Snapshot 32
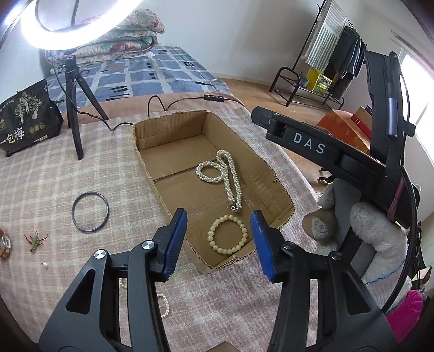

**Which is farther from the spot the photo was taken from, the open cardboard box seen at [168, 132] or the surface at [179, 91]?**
the surface at [179, 91]

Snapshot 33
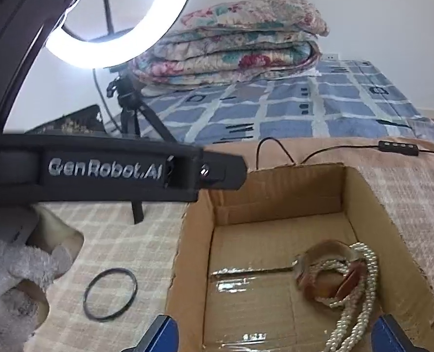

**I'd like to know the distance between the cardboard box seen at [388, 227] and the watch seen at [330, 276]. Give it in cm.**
about 7.0 cm

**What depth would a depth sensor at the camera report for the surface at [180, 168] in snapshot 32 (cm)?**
about 29.2 cm

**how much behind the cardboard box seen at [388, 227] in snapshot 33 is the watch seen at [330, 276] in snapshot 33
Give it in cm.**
about 3.2 cm

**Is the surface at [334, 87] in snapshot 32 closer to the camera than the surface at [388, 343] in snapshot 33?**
no

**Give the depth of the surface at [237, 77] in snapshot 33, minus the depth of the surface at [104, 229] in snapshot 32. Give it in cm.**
88.9 cm

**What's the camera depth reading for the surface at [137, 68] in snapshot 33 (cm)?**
about 110.9 cm

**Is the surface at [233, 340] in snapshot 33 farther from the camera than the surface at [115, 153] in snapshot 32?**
no

